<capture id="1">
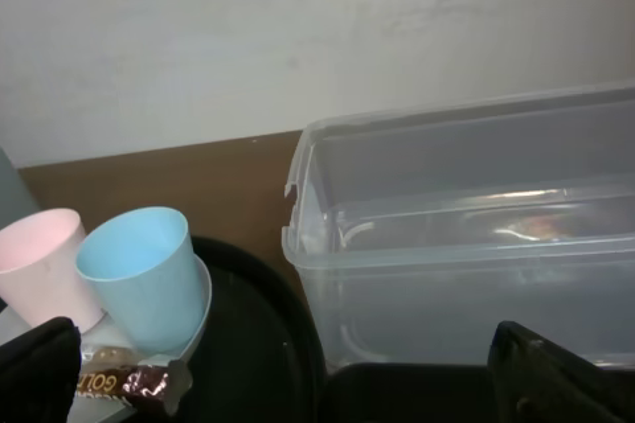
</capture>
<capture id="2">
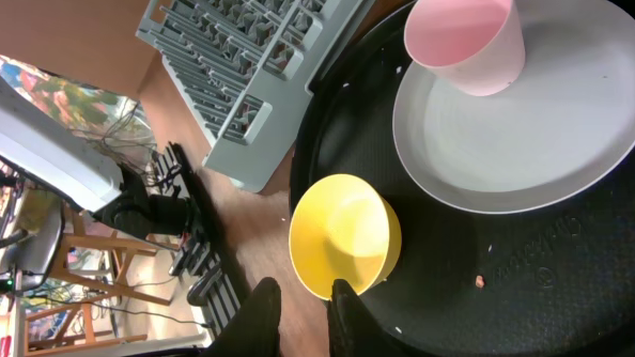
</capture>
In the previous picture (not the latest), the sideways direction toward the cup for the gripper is left.
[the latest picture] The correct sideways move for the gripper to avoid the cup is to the left.
